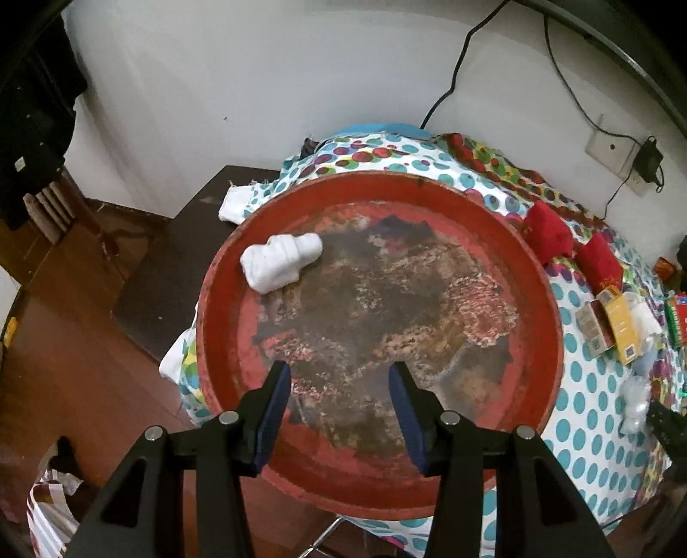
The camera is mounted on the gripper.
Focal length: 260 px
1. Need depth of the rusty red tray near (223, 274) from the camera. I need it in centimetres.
21.8 centimetres
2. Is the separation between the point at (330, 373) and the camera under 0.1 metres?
No
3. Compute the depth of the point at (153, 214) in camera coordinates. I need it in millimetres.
1068 millimetres
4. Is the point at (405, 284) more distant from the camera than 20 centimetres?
Yes
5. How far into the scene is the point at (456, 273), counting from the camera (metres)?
0.250 metres
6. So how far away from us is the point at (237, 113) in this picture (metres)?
0.462 metres
